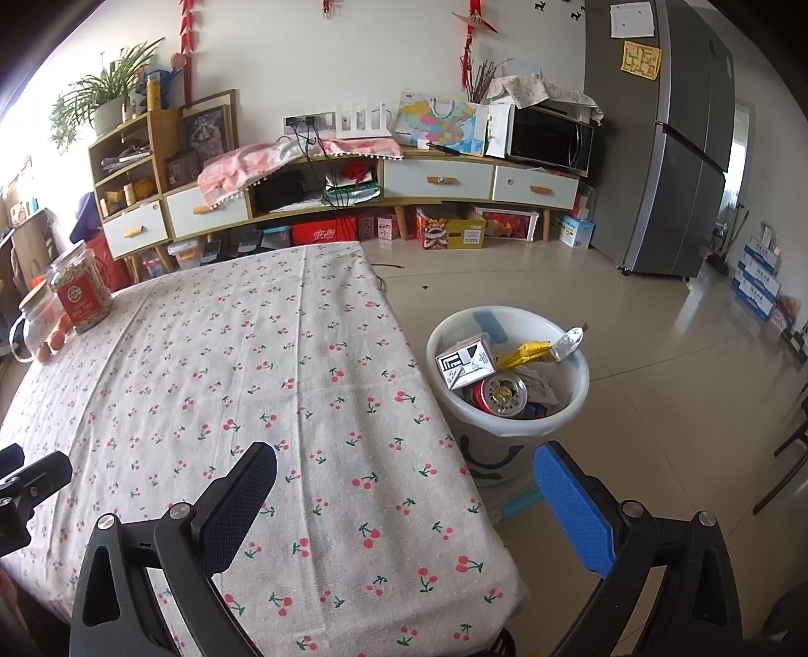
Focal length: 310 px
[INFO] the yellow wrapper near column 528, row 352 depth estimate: 27.9cm
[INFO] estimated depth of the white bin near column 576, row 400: 27.9cm
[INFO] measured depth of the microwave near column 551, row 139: 100.3cm
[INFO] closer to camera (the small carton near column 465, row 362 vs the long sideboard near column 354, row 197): the small carton
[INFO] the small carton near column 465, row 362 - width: 5.3cm
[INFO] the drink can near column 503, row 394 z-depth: 28.1cm
